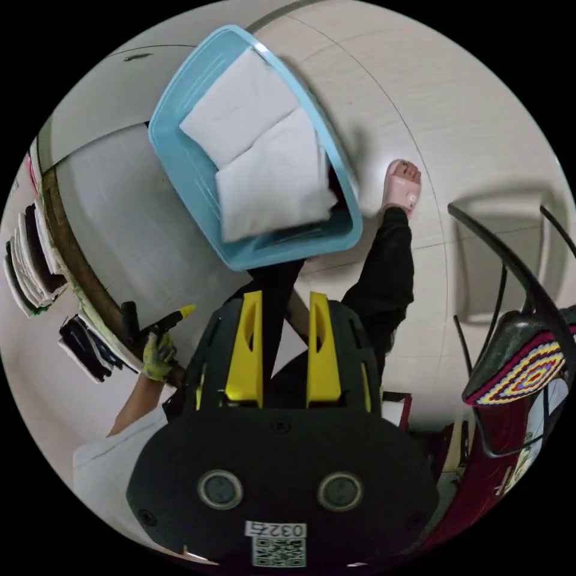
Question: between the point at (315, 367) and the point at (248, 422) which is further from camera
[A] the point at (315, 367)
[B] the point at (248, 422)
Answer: [A] the point at (315, 367)

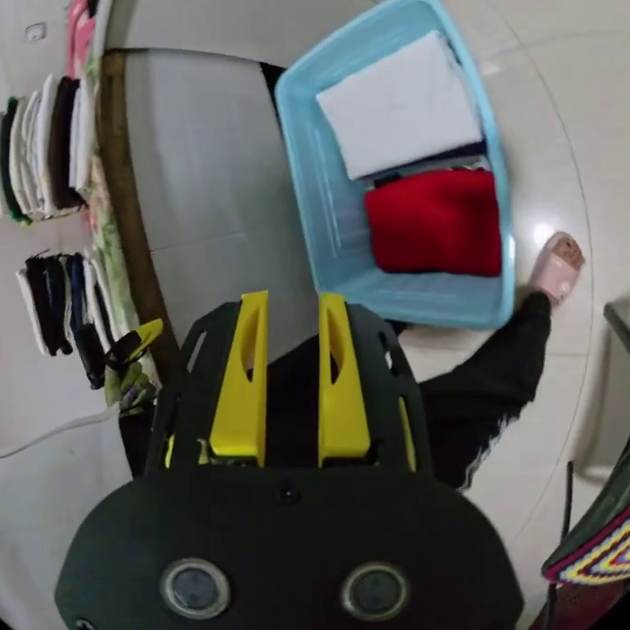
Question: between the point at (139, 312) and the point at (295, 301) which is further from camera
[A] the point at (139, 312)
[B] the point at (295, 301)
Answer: [B] the point at (295, 301)

